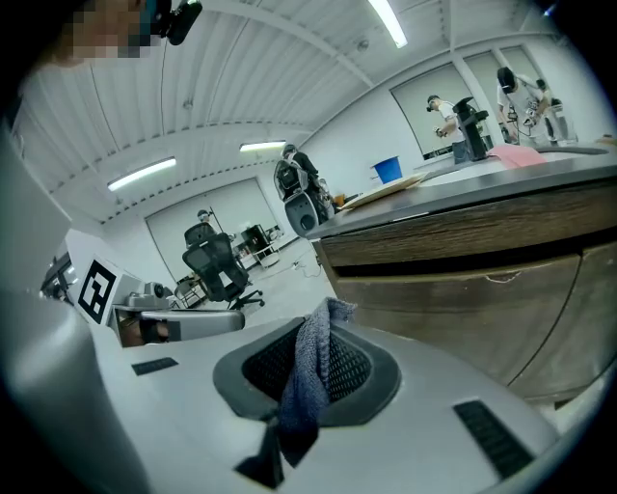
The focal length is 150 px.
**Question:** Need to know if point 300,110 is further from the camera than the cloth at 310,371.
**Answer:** yes

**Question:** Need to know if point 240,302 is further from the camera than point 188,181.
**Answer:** no

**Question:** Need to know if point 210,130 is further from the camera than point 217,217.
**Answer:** no

